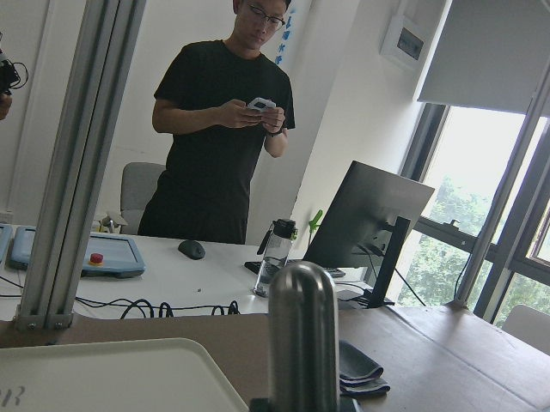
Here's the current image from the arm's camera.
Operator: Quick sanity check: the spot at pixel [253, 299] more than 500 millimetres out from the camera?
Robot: Yes
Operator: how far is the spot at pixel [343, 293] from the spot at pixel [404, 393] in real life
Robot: 620 millimetres
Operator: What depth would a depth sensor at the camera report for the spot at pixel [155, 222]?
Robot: 1500 millimetres
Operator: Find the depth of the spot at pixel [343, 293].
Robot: 1291 millimetres
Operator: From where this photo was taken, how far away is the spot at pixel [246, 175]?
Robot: 1586 millimetres
